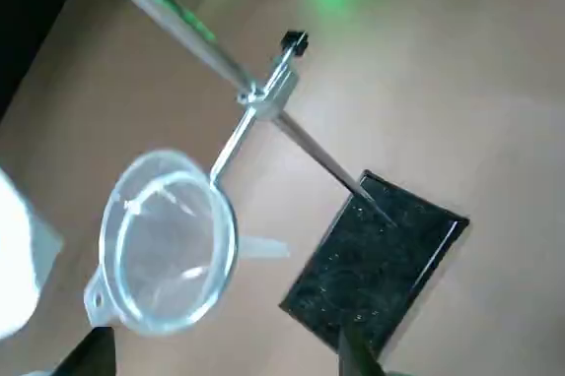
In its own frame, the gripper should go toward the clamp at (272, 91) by 1.8 centimeters to the right and 10.4 centimeters up.
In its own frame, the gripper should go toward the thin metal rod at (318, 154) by 5.1 centimeters to the right and 7.5 centimeters up.
